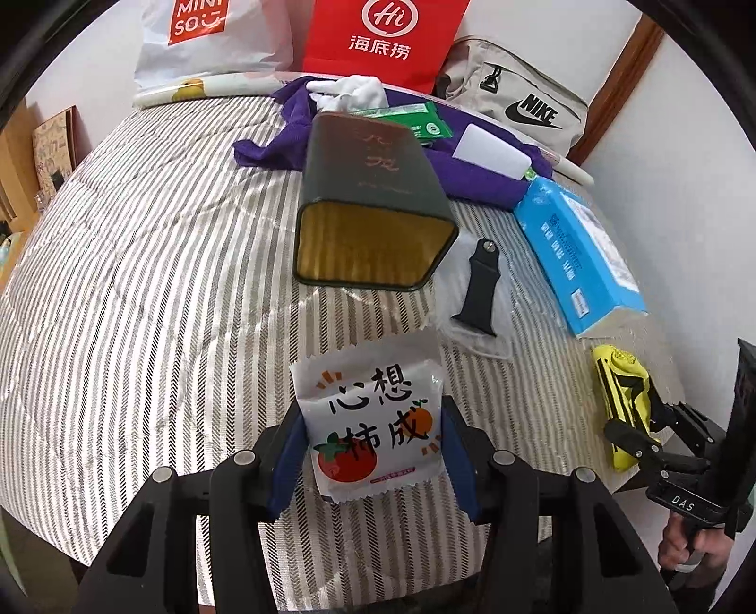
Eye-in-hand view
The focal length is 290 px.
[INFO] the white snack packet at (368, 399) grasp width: 5 cm.
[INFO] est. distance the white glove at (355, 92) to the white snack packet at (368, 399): 30 cm.
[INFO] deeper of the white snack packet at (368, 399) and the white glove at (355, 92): The white glove.
